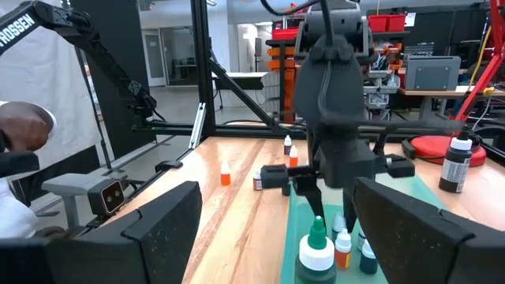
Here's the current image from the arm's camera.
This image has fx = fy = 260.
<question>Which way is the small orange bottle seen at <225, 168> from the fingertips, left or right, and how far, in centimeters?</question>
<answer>Left 6.4 centimeters.</answer>
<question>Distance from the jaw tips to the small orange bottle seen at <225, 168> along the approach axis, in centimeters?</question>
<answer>Around 35.5 centimeters.</answer>
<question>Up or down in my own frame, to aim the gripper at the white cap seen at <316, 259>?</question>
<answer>Down.</answer>
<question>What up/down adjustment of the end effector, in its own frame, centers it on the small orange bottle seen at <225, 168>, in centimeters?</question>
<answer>Down 16.6 centimeters.</answer>
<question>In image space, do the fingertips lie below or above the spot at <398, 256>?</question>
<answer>Above.</answer>
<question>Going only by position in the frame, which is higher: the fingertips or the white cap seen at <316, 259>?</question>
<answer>The fingertips.</answer>
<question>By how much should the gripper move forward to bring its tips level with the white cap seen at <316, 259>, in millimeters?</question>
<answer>Around 63 millimeters.</answer>
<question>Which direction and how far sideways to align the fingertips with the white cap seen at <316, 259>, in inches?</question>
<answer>Right 1.6 inches.</answer>
